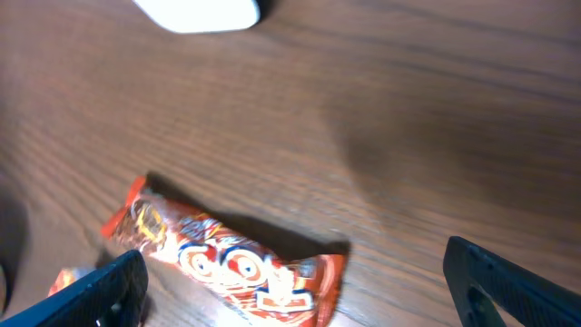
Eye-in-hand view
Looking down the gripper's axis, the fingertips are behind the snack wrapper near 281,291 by 45 mm.
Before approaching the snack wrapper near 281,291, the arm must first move 3 mm to the left and 60 mm down.
